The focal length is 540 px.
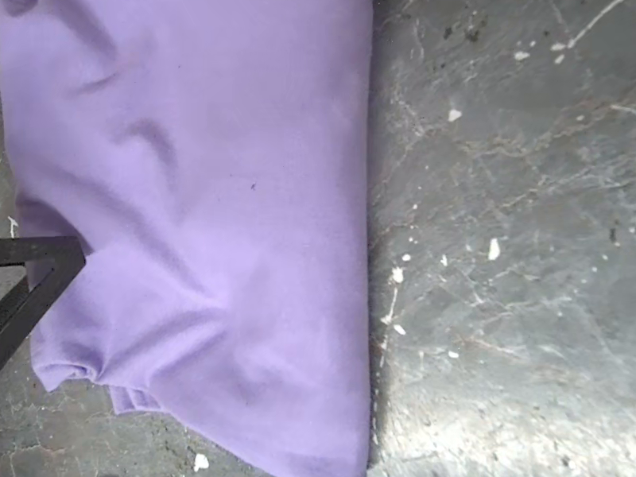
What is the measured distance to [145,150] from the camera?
232mm

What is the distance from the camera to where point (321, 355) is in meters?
0.21

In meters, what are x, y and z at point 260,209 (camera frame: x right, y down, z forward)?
(-0.024, -0.011, 0.212)

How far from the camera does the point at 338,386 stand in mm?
215

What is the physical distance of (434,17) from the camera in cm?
18.2

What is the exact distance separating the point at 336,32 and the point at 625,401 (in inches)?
5.75

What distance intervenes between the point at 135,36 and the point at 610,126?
7.47 inches

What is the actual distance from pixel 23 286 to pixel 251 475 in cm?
13.7

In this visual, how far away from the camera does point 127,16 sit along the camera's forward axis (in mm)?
231

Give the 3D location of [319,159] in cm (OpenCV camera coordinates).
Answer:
(-0.1, -2.8, 19.8)

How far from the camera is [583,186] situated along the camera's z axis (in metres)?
0.17

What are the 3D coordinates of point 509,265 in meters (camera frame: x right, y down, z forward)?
(0.063, 0.008, 0.187)

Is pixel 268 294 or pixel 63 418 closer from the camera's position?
pixel 268 294

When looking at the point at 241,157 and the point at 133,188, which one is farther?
the point at 133,188

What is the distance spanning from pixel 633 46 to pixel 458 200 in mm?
66

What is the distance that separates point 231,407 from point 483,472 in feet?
0.34

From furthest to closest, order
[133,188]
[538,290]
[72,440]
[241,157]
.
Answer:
[72,440] → [133,188] → [241,157] → [538,290]

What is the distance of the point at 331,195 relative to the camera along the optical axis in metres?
0.20

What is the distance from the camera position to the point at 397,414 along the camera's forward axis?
0.22m

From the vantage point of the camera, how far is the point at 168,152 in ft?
0.75

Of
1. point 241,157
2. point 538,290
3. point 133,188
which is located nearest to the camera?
point 538,290

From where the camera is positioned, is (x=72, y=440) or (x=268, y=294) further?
(x=72, y=440)

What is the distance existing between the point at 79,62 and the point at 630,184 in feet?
0.76
